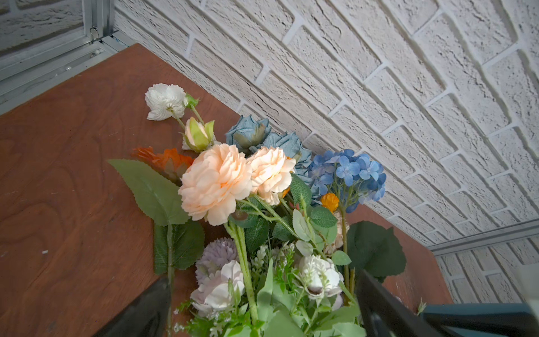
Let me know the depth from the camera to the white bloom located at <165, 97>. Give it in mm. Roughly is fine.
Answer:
293
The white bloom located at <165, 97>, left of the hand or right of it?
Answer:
left
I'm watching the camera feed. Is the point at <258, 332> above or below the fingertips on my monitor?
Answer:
below
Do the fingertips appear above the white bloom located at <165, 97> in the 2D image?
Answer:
no
